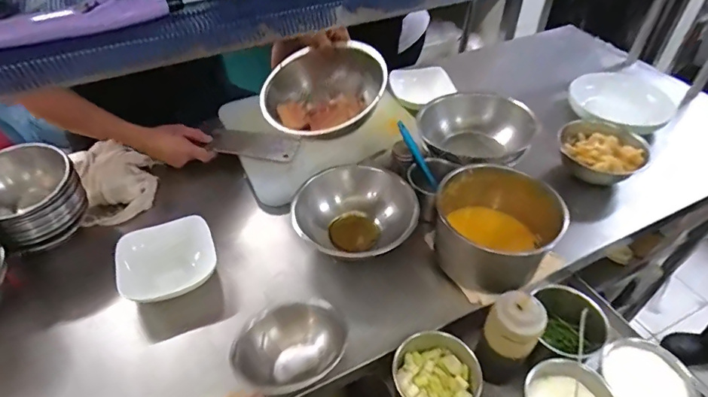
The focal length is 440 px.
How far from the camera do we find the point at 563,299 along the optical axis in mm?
685

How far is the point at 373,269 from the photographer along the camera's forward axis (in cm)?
77.9

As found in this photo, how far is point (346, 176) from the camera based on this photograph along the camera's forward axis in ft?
2.607

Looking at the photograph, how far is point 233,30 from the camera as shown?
18.61 inches

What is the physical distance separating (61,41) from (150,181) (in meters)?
0.459

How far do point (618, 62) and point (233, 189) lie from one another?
1.087 m

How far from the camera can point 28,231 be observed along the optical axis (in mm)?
685

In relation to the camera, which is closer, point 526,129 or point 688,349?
point 526,129

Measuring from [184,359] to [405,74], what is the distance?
2.578ft

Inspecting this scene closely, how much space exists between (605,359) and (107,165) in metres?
0.888

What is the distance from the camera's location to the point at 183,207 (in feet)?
2.792

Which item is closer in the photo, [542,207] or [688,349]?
[542,207]

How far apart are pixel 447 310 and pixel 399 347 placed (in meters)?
0.109

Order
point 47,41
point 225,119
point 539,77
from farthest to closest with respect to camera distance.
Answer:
point 539,77 > point 225,119 > point 47,41

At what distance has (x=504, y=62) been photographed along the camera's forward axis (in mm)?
1307

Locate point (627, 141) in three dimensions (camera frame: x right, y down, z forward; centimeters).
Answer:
(53.6, -11.1, 86.9)

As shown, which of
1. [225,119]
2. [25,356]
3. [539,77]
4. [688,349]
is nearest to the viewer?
[25,356]

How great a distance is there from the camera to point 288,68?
0.872 m

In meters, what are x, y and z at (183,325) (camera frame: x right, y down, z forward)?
(-0.257, 0.191, 0.669)

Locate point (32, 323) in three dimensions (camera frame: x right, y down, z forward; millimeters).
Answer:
(-490, 191, 675)

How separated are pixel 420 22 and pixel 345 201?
26.65 inches

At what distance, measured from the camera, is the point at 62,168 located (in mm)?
738

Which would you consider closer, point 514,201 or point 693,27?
point 514,201
